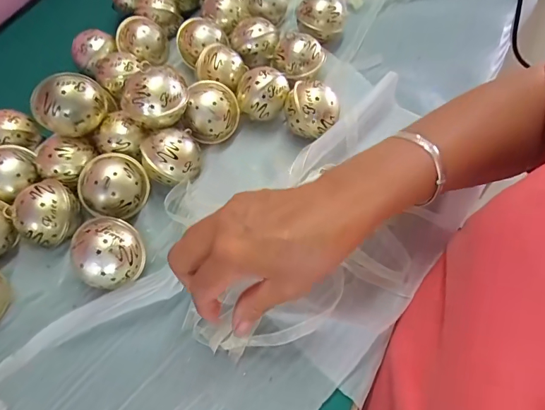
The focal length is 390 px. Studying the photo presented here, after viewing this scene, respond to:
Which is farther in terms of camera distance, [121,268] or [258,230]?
[121,268]

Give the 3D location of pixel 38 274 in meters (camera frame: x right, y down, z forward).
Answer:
(-0.210, 0.062, 0.354)

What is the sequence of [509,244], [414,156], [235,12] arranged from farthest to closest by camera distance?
[235,12] → [414,156] → [509,244]

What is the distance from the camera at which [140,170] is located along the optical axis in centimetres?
36.8

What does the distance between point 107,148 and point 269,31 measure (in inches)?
8.47

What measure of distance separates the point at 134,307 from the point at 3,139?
0.22 meters

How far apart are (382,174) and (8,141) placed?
359 mm

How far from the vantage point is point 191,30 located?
1.446ft

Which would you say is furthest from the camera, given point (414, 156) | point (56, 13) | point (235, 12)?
point (56, 13)

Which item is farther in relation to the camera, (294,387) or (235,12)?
(235,12)

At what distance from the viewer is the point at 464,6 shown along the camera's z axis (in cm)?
49.9

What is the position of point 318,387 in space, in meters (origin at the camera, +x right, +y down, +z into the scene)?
(0.033, 0.134, 0.290)

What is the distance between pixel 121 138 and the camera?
373 mm

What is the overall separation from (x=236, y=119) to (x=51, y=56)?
51.0cm

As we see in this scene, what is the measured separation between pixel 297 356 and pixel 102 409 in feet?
0.50

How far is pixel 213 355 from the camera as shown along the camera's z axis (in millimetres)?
307

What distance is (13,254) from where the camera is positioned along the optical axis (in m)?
0.37

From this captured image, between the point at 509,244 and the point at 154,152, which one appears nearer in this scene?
the point at 509,244

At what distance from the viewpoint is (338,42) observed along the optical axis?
0.48 m

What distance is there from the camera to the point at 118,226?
0.33 meters

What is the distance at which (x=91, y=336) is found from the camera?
0.32 meters

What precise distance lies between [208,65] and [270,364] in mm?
294

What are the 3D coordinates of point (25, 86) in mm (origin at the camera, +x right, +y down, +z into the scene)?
(-484, -232, 773)
